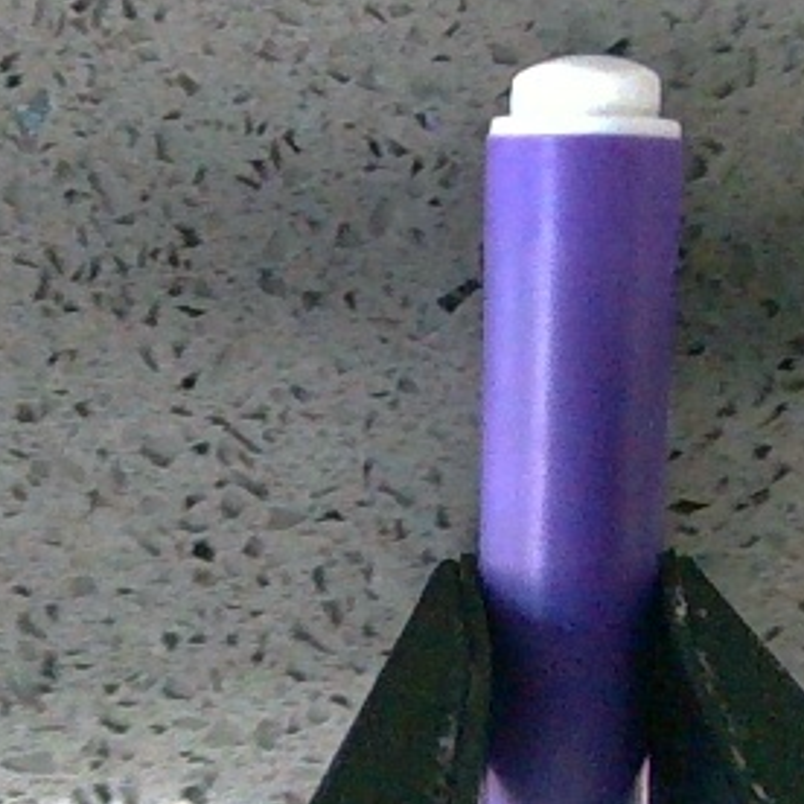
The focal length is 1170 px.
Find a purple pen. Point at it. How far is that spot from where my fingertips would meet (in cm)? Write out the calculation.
Where the fingertips would meet: pixel (549, 606), depth ≈ 10.2 cm
Purple pen: pixel (586, 152), depth ≈ 8.8 cm
Ahead = object depth − fingertip depth = 8.8 − 10.2 = -1.4 cm
Right of the fingertips ≈ 0.2 cm
Down from the fingertips ≈ -3.7 cm
Distance = √(ahead² + right² + down²) = √((-1.4)² + 0.2² + (-3.7)²) = 4.0 cm
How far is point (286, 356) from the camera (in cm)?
10.5
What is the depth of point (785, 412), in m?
0.104
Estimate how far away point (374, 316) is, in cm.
10.4
